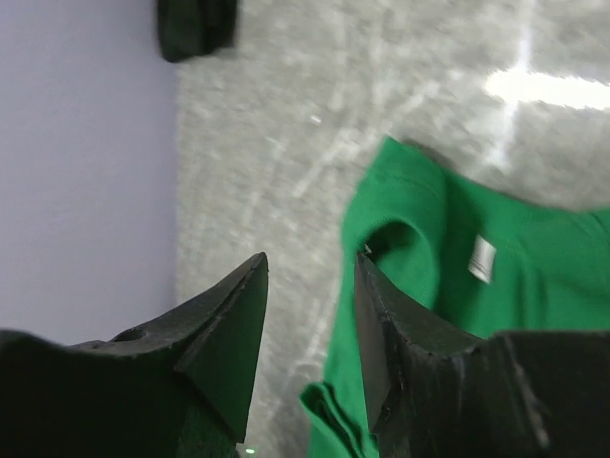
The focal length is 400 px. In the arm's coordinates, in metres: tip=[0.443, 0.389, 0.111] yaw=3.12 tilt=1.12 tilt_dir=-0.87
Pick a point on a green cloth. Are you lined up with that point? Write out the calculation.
Green cloth: pixel (565, 266)
Where the gripper would land if it went straight down: (420, 242)
Gap right in the picture ≈ 0.055 m
Gap up in the picture ≈ -0.003 m
Picture right, in the arm's axes = (cos(yaw), sin(yaw)) = (cos(3.12), sin(3.12)) = (-1.000, 0.022)
Picture up, in the arm's axes = (-sin(yaw), cos(yaw)) = (-0.022, -1.000)
Move = gap right × picture right + gap up × picture up = 0.055 × (-1.000, 0.022) + (-0.003) × (-0.022, -1.000) = (-0.055, 0.004) m
Target = tip + move = (0.443, 0.389) + (-0.055, 0.004) = (0.388, 0.393) m
Distance to move = √((-0.055)² + 0.004²) = 0.055 m
Lined up (within 0.02 m)? 0.055 ≥ 0.02, so no
